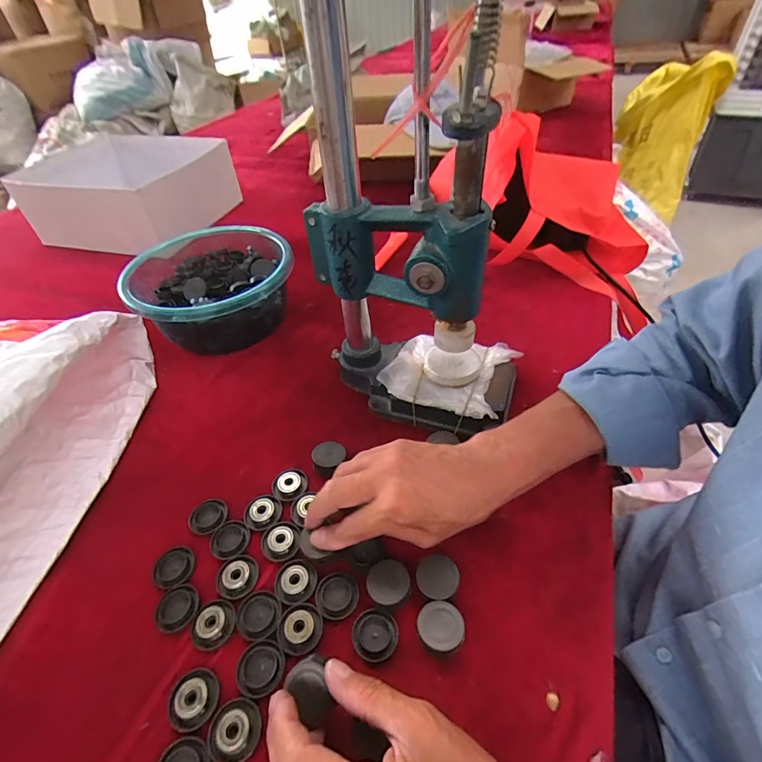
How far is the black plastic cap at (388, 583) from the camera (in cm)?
31.3
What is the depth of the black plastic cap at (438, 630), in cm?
29.0
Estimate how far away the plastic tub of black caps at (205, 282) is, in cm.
55.3
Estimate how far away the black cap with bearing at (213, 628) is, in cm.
30.3
